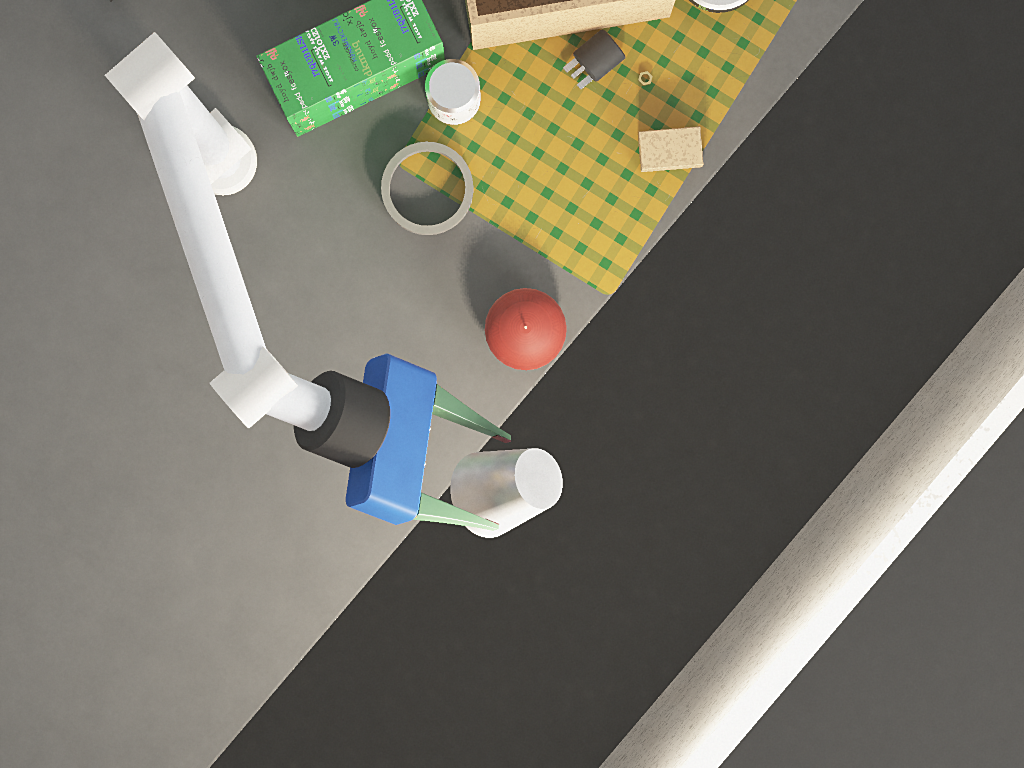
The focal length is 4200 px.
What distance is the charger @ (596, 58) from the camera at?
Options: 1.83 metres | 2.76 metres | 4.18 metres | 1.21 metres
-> 4.18 metres
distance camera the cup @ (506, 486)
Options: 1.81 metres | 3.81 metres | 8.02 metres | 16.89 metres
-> 3.81 metres
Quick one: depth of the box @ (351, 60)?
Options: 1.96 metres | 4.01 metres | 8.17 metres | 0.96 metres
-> 4.01 metres
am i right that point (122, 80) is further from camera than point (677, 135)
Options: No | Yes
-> No
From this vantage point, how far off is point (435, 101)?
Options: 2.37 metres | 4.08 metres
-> 4.08 metres
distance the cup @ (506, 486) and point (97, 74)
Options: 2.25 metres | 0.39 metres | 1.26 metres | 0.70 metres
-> 0.70 metres
